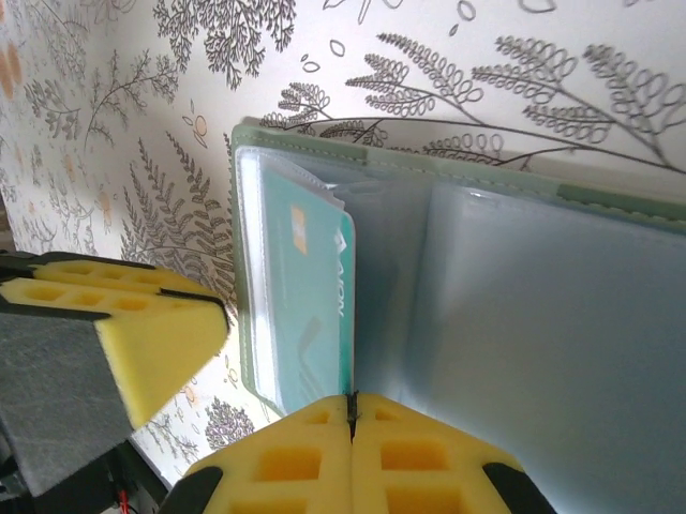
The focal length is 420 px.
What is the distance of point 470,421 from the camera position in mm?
100

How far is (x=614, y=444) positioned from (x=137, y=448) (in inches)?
13.60

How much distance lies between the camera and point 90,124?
0.753 ft

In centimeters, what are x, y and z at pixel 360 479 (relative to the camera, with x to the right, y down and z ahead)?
(0.2, 3.2, 5.9)

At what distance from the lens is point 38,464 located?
0.12 metres

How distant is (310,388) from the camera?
127 mm

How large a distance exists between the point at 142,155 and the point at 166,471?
22.0 cm

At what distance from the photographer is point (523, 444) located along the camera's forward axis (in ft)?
0.30

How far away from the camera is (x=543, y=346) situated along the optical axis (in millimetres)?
82

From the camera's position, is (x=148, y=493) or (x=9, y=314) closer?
(x=9, y=314)

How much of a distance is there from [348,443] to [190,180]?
0.13m

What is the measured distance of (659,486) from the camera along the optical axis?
76 mm

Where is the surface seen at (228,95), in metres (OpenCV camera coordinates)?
(-0.039, -0.053, 0.138)

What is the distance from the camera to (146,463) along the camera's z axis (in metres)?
0.32

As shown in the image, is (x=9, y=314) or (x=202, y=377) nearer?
(x=9, y=314)

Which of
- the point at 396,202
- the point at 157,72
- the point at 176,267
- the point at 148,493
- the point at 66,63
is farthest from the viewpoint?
the point at 148,493
